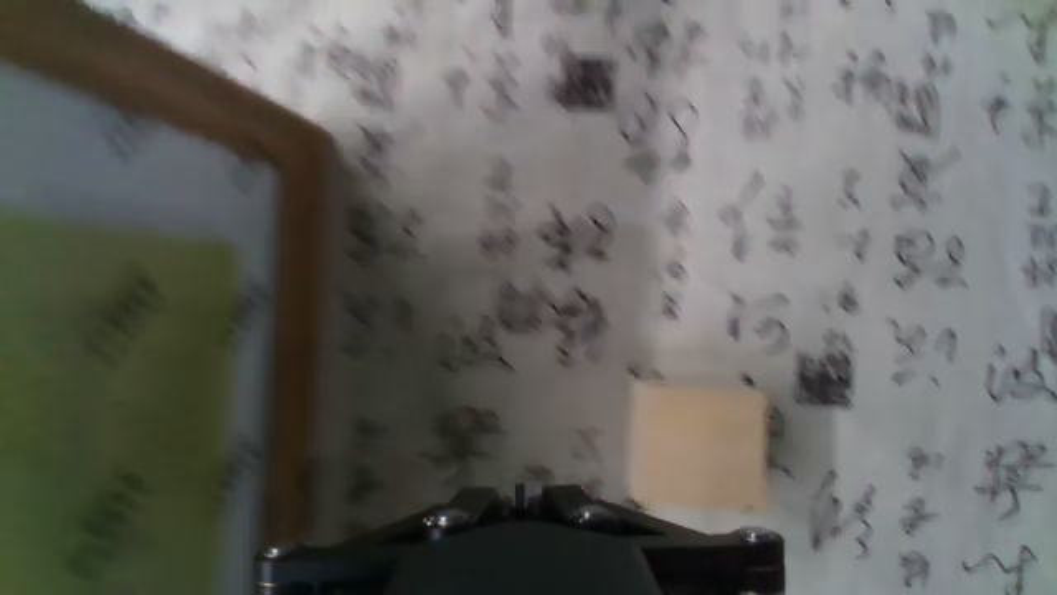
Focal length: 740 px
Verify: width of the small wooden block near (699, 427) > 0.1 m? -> no
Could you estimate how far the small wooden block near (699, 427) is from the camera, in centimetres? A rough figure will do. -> 36 cm
